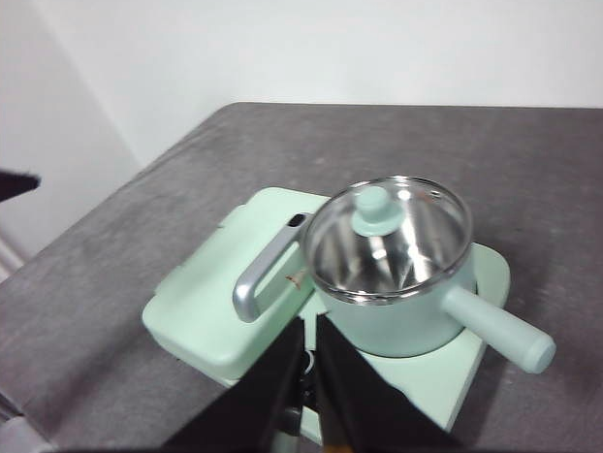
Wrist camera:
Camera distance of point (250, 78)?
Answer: approx. 41.7 inches
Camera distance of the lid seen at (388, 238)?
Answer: approx. 15.4 inches
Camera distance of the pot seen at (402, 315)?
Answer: approx. 14.2 inches
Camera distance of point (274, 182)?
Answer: approx. 31.4 inches
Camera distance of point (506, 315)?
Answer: approx. 13.0 inches
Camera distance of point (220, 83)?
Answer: approx. 44.5 inches
